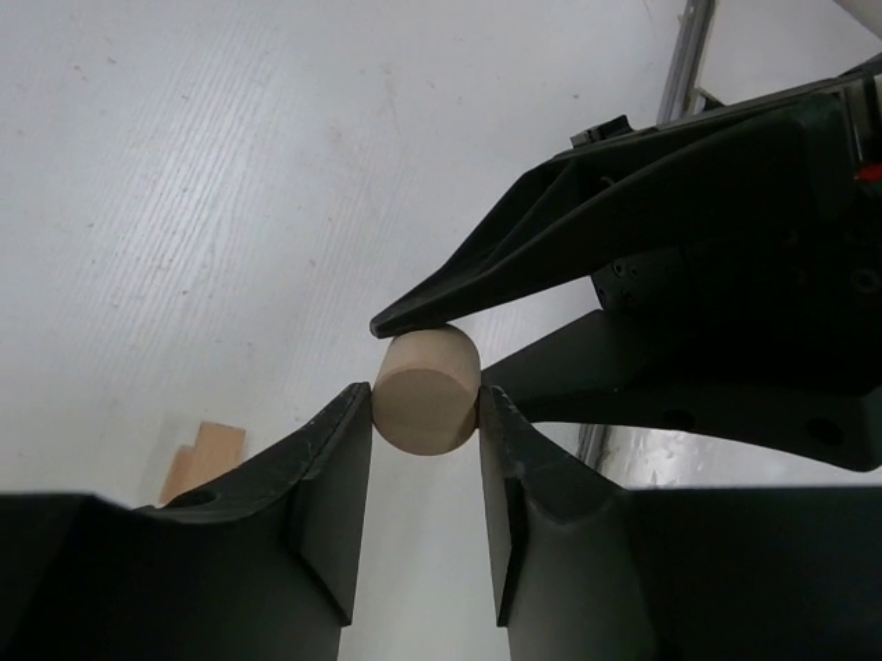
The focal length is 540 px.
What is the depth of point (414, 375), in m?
0.14
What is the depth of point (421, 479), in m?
0.39
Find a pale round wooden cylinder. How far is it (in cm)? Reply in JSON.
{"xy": [427, 384], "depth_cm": 14.3}
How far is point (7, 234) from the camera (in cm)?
30.0
